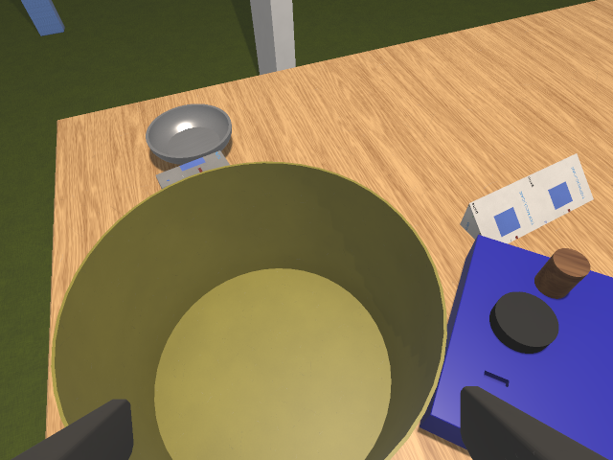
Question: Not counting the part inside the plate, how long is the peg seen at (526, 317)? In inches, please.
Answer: 0.5 inches.

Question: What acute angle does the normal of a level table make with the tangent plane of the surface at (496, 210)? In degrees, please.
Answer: 52°.

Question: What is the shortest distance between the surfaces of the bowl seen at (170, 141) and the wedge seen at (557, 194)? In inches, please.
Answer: 11.0 inches.

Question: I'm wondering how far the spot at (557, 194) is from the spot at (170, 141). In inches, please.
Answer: 17.9 inches.

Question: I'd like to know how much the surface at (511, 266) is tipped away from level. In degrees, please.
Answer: 0°.

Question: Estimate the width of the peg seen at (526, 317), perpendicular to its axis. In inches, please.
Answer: 1.8 inches.

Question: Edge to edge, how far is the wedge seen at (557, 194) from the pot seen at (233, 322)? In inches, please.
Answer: 5.4 inches.

